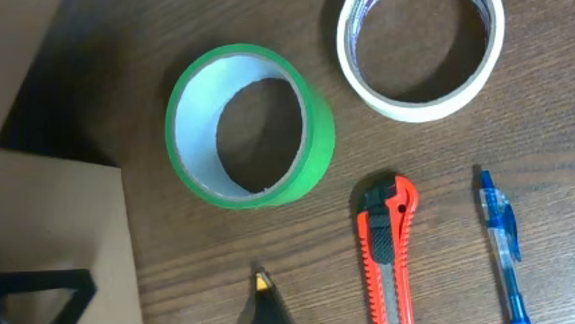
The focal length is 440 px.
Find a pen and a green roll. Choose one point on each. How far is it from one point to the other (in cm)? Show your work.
Pen: at (493, 199), depth ≈ 25.1 cm
Green roll: at (242, 63), depth ≈ 24.9 cm
Gap in the image plane ≈ 16.4 cm
Depth gap = 25.1 - 24.9 = 0.2 cm
Distance = √(gap in the image plane² + depth gap²) = √(16.4² + 0.2²) = 16.4 cm
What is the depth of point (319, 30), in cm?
27.6
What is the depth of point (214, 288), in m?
0.30
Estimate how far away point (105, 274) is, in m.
0.29
